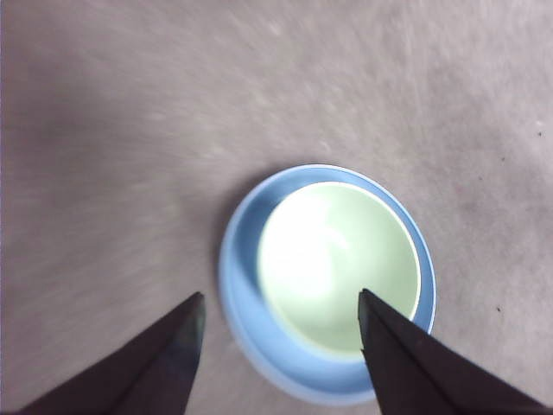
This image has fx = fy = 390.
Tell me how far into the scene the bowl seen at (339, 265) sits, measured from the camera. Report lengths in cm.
36.3 centimeters.

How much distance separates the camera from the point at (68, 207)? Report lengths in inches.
11.9 inches.

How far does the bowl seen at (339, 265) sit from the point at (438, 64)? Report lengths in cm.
30.7 centimeters.

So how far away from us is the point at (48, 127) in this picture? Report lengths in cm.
31.3 centimeters.

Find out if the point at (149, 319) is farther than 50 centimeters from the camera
No.

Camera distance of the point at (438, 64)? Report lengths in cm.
49.8 centimeters.

